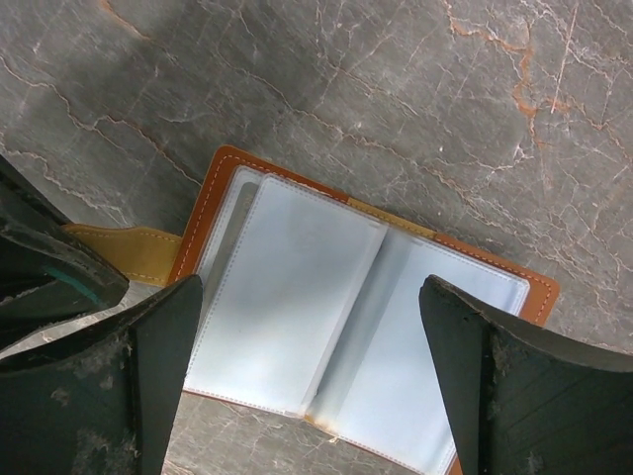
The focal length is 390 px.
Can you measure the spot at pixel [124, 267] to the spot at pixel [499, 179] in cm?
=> Around 16.7 centimeters.
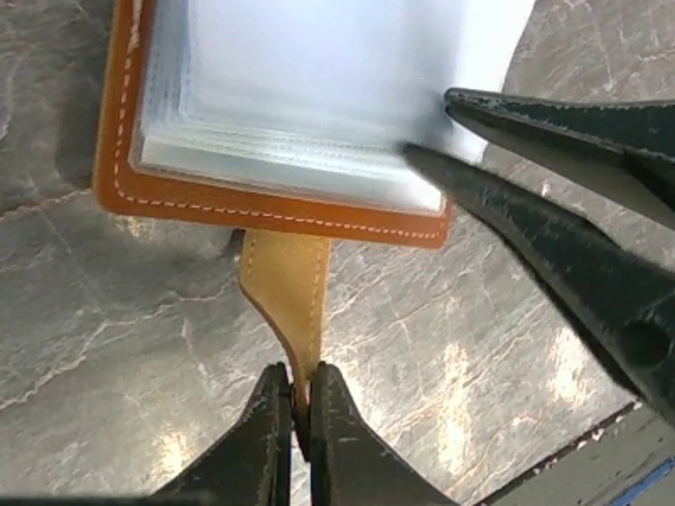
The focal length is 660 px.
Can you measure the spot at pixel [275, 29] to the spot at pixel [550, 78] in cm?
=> Around 10.6 centimeters.
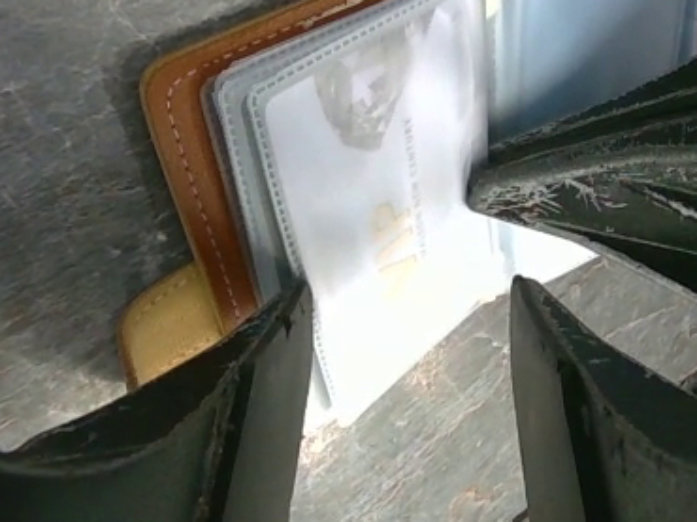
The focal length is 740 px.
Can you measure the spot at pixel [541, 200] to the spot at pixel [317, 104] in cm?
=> Around 6.3 centimeters.
